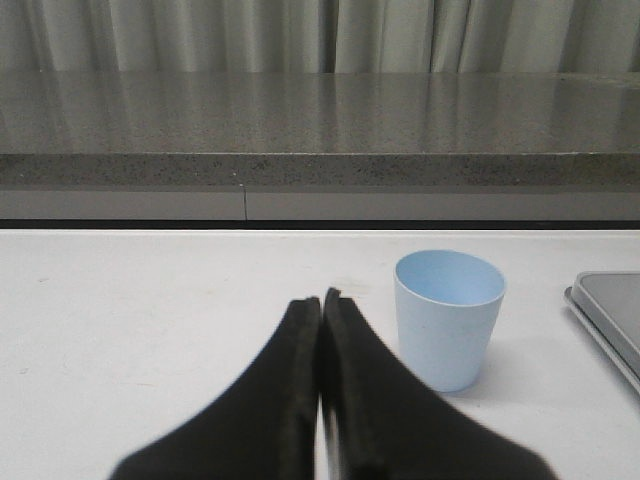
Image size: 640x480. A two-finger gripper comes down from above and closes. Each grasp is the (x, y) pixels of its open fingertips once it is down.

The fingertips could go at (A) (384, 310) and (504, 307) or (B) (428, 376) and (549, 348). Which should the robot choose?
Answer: A

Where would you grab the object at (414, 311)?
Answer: [[382, 297], [509, 318]]

